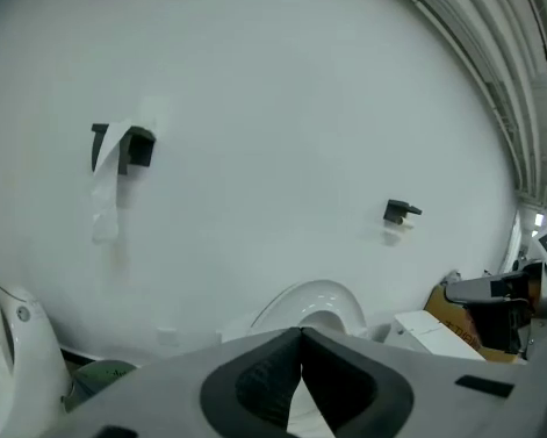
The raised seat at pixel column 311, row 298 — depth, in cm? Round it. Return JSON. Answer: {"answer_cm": 36}
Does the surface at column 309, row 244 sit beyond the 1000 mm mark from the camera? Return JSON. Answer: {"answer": false}
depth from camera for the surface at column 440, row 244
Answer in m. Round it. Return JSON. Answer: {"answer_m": 0.92}
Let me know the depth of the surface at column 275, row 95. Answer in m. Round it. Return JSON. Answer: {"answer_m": 0.56}
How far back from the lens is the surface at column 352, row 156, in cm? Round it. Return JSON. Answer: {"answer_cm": 66}
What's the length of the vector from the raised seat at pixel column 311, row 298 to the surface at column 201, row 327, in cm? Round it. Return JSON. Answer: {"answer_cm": 55}
